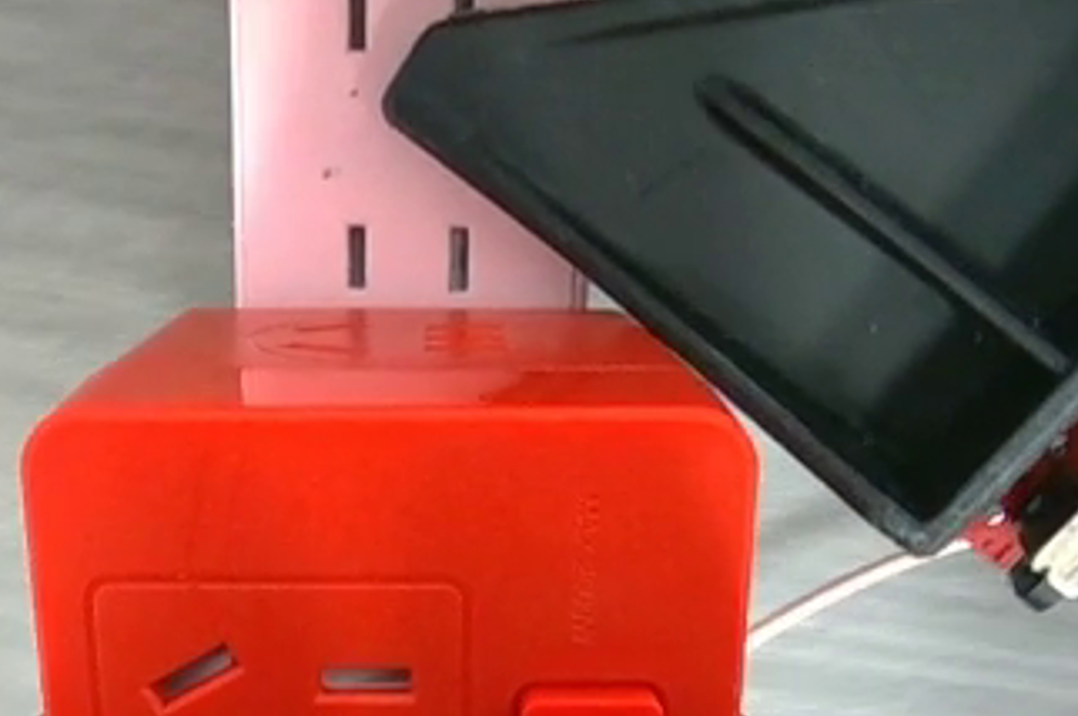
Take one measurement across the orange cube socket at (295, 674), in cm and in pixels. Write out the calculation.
Actual span: about 5.6 cm
Endpoints: (41, 674), (741, 674)
Span in the image = 741 - 41 = 700 px
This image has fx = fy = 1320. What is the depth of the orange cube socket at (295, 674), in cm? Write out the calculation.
Depth = focal length * actual span / span in the image = 1320 * 5.6 / 700 = 10.6 cm
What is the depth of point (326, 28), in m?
0.15
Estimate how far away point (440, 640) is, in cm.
10.4
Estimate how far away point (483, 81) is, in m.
0.14
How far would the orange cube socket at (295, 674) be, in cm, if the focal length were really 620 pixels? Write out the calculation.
Depth = focal length * actual span / span in the image = 620 * 5.6 / 700 = 5.0 cm
